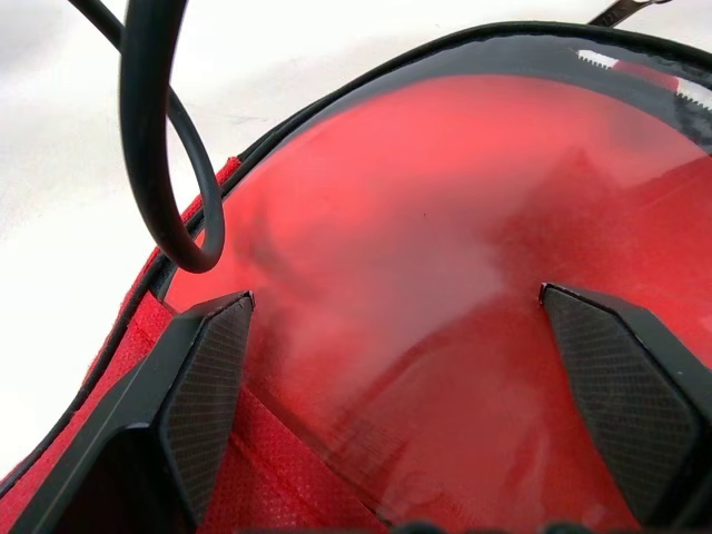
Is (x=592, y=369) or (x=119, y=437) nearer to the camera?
(x=119, y=437)

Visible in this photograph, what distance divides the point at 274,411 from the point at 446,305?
47 millimetres

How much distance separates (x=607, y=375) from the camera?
0.076 metres

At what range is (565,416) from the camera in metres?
0.089

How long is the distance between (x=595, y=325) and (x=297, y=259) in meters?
0.072

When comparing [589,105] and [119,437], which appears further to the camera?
[589,105]

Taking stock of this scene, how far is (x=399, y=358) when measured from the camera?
101 mm

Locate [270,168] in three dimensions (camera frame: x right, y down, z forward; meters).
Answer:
(-0.024, -0.031, 0.135)

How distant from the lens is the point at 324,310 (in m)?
0.110

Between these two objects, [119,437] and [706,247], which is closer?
[119,437]

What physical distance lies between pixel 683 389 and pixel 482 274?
0.053 metres

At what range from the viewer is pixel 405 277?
0.112m

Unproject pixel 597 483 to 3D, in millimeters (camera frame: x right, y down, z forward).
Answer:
(47, 41, 82)

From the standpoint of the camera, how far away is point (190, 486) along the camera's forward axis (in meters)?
0.066

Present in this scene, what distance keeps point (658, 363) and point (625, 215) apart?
5.7 centimetres

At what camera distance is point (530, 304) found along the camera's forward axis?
0.339 feet

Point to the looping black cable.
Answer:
(167, 135)

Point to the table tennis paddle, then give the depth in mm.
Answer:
(446, 235), 116 mm

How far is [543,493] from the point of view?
82 mm
